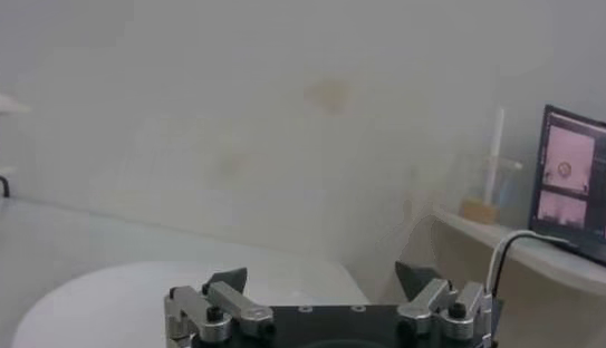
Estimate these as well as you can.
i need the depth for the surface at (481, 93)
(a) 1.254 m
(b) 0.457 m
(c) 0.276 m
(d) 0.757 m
d
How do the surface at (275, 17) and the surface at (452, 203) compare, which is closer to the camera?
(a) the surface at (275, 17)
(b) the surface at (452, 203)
a
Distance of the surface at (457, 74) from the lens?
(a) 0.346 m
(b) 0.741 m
b
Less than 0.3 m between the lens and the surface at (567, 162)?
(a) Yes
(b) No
b
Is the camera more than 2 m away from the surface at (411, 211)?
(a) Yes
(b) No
b
